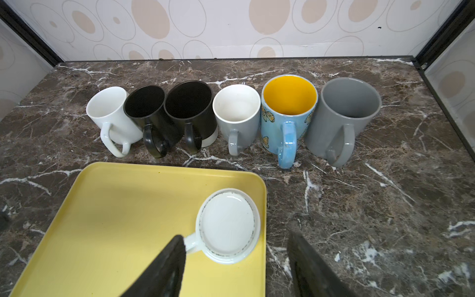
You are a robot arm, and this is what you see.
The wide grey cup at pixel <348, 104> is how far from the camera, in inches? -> 11.2 inches.
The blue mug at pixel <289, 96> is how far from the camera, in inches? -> 11.7 inches.
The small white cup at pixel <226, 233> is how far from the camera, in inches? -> 7.8 inches.
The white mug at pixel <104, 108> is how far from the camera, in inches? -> 13.9 inches.
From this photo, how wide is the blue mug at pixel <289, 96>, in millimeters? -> 75 millimeters.
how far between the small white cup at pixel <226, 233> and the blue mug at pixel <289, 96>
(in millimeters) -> 233 millimeters.
